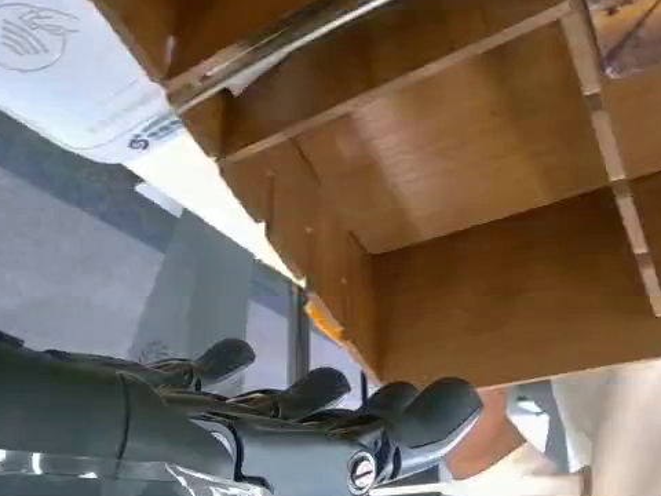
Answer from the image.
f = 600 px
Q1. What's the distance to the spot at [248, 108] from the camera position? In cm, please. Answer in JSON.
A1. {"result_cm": 18.0}

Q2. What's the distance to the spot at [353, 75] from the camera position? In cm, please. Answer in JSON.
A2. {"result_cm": 16.2}

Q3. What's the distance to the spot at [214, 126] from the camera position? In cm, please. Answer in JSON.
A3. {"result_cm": 17.9}

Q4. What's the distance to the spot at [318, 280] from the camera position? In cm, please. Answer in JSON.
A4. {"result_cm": 21.3}

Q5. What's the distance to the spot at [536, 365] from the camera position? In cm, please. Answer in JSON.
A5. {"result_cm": 20.3}

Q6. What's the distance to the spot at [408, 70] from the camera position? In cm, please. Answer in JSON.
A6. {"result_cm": 15.2}

